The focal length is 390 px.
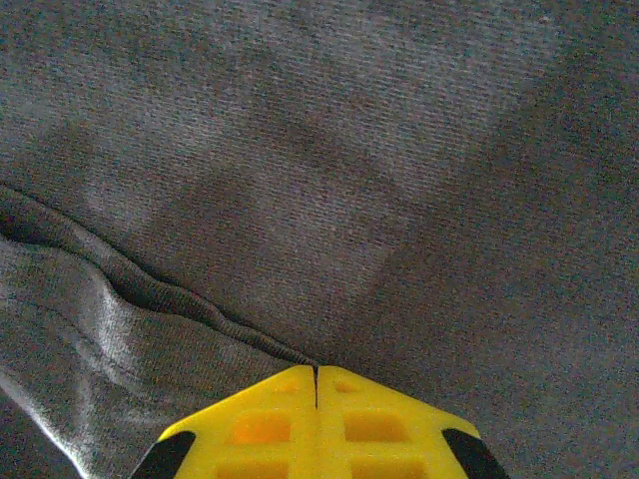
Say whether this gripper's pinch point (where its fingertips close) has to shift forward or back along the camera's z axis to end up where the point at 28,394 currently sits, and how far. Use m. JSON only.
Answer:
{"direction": "forward", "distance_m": 0.019}

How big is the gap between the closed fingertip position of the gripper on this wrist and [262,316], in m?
0.02

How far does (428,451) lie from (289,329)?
0.151 feet

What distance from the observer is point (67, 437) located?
0.11m

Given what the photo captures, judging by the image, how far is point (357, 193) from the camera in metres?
0.08

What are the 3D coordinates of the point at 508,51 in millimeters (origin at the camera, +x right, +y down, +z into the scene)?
(35, -34, 70)

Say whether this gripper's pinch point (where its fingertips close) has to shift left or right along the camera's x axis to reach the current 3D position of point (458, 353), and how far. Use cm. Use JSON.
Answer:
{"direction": "right", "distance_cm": 3.3}

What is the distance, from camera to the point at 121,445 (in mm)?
107

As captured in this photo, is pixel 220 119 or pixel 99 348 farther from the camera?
pixel 99 348

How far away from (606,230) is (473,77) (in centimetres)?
4.0

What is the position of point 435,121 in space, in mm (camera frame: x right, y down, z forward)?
(24, -23, 76)

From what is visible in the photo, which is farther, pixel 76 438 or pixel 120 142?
pixel 76 438

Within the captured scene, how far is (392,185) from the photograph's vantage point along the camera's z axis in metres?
0.08

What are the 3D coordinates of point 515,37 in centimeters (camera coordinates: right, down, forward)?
(3.6, -3.6, 6.9)

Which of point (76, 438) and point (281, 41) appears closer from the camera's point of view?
point (281, 41)

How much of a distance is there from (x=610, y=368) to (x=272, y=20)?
10.3cm

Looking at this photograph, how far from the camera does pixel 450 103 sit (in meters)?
0.07

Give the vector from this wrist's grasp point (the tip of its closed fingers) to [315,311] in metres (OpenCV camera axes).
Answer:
(-0.001, -0.018, 0.001)

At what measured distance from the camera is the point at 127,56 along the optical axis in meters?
0.08

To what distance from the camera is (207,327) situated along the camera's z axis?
96 millimetres

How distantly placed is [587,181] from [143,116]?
92 mm

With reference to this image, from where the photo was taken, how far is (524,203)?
7.8 cm

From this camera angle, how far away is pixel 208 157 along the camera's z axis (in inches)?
3.37

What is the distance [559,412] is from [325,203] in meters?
0.07

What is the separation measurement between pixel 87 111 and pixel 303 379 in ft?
0.25
